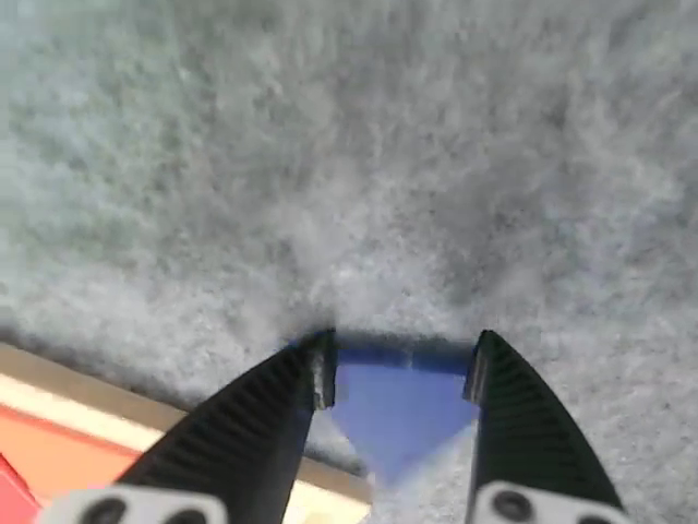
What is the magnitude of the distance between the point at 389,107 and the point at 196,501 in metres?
0.073

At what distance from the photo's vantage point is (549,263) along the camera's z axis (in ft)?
0.368

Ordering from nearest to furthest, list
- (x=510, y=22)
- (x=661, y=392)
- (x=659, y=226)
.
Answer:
1. (x=510, y=22)
2. (x=659, y=226)
3. (x=661, y=392)

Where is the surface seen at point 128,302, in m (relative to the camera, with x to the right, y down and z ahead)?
(-0.049, 0.011, 0.114)

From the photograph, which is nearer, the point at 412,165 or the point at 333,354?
the point at 412,165

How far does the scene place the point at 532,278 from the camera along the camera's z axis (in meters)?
0.114

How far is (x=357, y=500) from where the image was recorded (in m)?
0.142

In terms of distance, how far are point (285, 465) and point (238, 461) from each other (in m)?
0.015

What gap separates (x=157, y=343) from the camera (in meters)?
0.121

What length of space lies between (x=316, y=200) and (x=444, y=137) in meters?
0.028

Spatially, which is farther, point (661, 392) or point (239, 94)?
point (661, 392)

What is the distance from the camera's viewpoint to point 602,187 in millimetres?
102

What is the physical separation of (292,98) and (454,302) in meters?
0.060

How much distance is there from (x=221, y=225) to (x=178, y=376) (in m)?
0.047

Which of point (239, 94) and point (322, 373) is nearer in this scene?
point (239, 94)

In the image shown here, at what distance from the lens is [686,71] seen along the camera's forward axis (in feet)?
0.301

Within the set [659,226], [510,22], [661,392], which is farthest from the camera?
[661,392]

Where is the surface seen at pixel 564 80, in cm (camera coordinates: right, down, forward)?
(4.0, -3.2, 9.1)

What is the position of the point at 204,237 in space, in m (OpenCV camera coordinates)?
(-0.030, -0.004, 0.106)

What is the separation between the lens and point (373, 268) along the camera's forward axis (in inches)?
4.39

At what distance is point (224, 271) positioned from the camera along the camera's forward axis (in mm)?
110

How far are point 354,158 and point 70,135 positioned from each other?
54mm

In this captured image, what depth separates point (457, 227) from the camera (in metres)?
0.106
